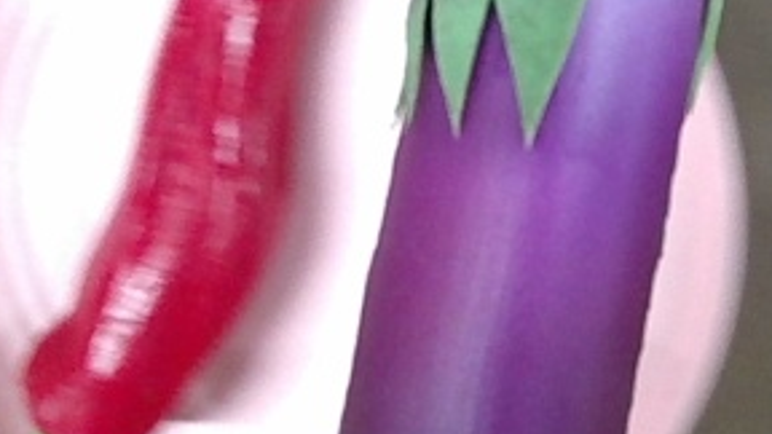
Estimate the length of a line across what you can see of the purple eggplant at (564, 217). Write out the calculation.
Real size ≈ 3.2 cm
Edge pixels: (391, 189), (661, 234)
Size in pixels = √((661 − 391)² + (234 − 189)²) = 274 px
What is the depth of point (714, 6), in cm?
11.6
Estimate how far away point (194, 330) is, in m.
0.232
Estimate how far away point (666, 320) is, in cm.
23.1
